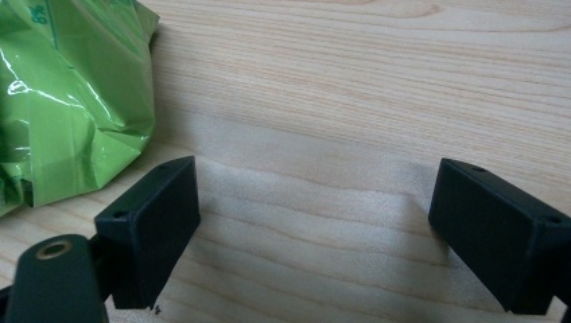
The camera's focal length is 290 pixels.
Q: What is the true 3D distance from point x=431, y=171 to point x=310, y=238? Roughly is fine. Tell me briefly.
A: ~5 cm
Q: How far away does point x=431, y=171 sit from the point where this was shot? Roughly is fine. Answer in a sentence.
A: That's 11 cm.
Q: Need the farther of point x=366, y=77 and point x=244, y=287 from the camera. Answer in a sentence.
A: That's point x=366, y=77.
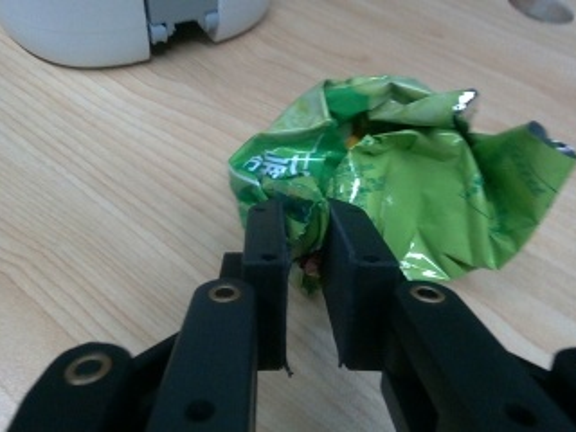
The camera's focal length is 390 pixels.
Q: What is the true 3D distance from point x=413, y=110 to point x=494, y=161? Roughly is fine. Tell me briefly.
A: ~3 cm
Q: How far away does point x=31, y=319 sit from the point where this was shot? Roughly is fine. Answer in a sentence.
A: That's 12 cm.
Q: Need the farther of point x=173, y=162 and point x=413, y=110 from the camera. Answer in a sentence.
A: That's point x=173, y=162.
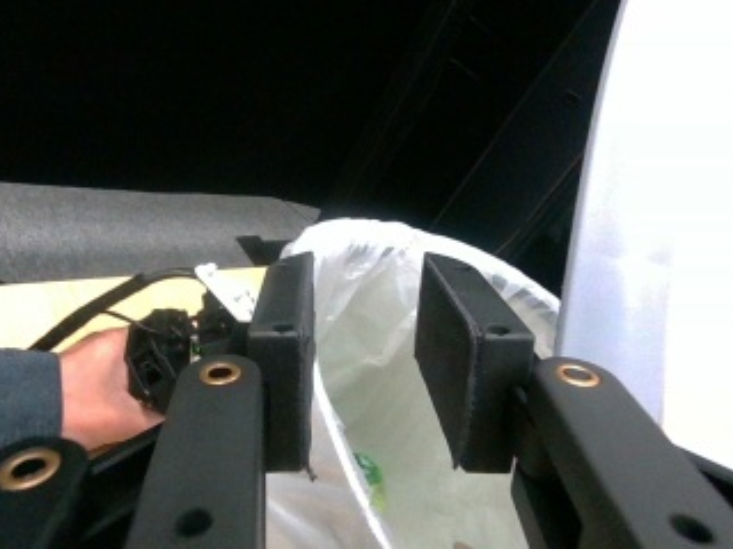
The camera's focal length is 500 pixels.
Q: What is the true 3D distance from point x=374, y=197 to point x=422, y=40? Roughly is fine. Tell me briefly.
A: ~50 cm
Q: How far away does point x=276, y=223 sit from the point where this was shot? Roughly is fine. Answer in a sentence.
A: That's 163 cm.
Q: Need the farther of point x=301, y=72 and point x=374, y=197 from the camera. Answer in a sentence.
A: That's point x=374, y=197.
